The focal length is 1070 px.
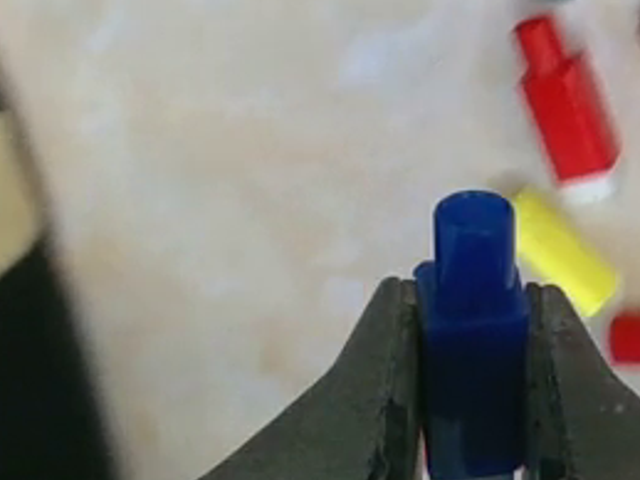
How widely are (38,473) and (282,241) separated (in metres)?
0.095

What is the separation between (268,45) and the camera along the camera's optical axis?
0.795 ft

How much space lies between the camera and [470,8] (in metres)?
0.217

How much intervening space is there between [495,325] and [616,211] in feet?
0.398

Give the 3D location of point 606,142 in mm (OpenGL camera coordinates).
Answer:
(59, 20, -211)

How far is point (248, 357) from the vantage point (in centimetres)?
29.5

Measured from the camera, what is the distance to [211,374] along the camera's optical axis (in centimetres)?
30.4

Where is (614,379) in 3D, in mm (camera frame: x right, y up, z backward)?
(29, -14, -103)

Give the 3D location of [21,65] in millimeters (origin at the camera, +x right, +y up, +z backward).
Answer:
(-73, 44, -276)

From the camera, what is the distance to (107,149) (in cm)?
27.8

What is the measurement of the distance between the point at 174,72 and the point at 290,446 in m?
0.178

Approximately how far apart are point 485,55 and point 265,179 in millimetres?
67

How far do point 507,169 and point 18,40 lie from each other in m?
0.126

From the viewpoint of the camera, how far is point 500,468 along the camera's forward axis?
0.124 m

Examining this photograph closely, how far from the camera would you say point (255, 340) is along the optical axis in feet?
0.955

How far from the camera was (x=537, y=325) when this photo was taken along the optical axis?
12.0 cm

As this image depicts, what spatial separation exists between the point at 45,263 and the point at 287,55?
0.095m

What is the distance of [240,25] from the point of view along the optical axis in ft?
0.798
